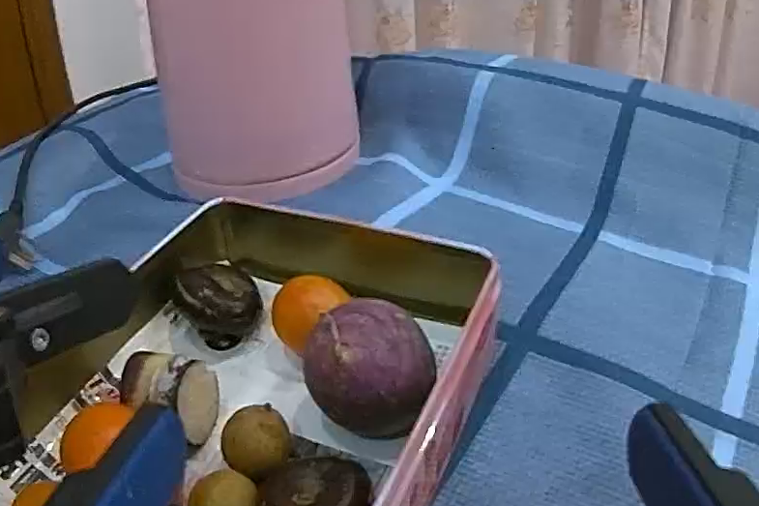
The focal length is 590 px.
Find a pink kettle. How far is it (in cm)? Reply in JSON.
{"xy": [252, 17], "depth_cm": 31.7}
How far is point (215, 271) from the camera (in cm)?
26.6
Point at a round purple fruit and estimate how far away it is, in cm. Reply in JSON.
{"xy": [370, 368], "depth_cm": 19.6}
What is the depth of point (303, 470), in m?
0.186
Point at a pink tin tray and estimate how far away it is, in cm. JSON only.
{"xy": [470, 351], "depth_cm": 21.0}
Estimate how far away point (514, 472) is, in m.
0.210
